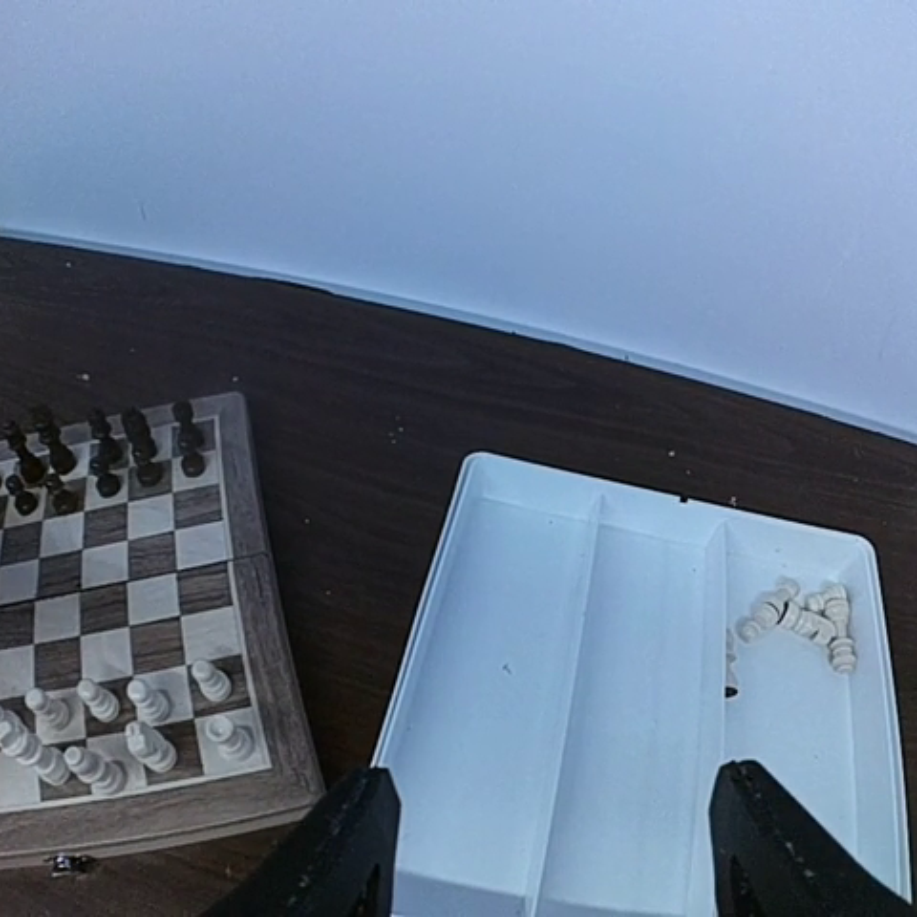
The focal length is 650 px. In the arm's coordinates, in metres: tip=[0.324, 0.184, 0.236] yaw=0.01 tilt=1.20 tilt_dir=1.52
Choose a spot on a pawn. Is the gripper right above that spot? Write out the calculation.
Pawn: at (23, 501)
Where the gripper would land: (486, 909)
Offset right in the image ~ -0.308 m
Offset up in the image ~ 0.176 m
Image right, in the arm's axes = (cos(yaw), sin(yaw)) = (cos(0.01), sin(0.01)) = (1.000, 0.010)
Image up, in the arm's axes = (-sin(yaw), cos(yaw)) = (-0.010, 1.000)
Move = offset right * image right + offset up * image up = -0.308 * (1.000, 0.010) + 0.176 * (-0.010, 1.000) = (-0.310, 0.173) m
New position = tip + move = (0.324, 0.184) + (-0.310, 0.173) = (0.014, 0.357) m
Length of the move = sqrt((-0.310)**2 + 0.173**2) = 0.355 m
Lined up (within 0.02 m)? 0.355 >= 0.02, so no
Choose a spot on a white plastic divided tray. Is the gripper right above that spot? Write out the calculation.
White plastic divided tray: at (562, 726)
Where the gripper would land: (486, 909)
Offset right in the image ~ 0.036 m
Offset up in the image ~ 0.098 m
Image right, in the arm's axes = (cos(yaw), sin(yaw)) = (cos(0.01), sin(0.01)) = (1.000, 0.010)
Image up, in the arm's axes = (-sin(yaw), cos(yaw)) = (-0.010, 1.000)
Move = offset right * image right + offset up * image up = 0.036 * (1.000, 0.010) + 0.098 * (-0.010, 1.000) = (0.035, 0.098) m
New position = tip + move = (0.324, 0.184) + (0.035, 0.098) = (0.359, 0.282) m
Length of the move = sqrt(0.035**2 + 0.098**2) = 0.104 m
Lined up (within 0.02 m)? 0.104 >= 0.02, so no
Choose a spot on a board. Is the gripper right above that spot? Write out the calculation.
Board: at (149, 581)
Where the gripper would land: (486, 909)
Offset right in the image ~ -0.198 m
Offset up in the image ~ 0.142 m
Image right, in the arm's axes = (cos(yaw), sin(yaw)) = (cos(0.01), sin(0.01)) = (1.000, 0.010)
Image up, in the arm's axes = (-sin(yaw), cos(yaw)) = (-0.010, 1.000)
Move = offset right * image right + offset up * image up = -0.198 * (1.000, 0.010) + 0.142 * (-0.010, 1.000) = (-0.199, 0.140) m
New position = tip + move = (0.324, 0.184) + (-0.199, 0.140) = (0.125, 0.324) m
Length of the move = sqrt((-0.199)**2 + 0.140**2) = 0.243 m
Lined up (within 0.02 m)? 0.243 >= 0.02, so no
